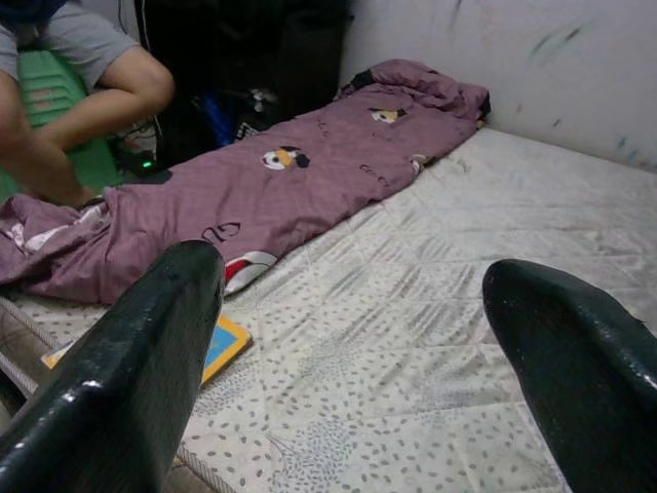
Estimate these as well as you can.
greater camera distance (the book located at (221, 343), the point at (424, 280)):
point at (424, 280)
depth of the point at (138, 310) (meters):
0.067
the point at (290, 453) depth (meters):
0.433
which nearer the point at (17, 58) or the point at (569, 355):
point at (569, 355)
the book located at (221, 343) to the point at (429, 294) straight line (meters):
0.323
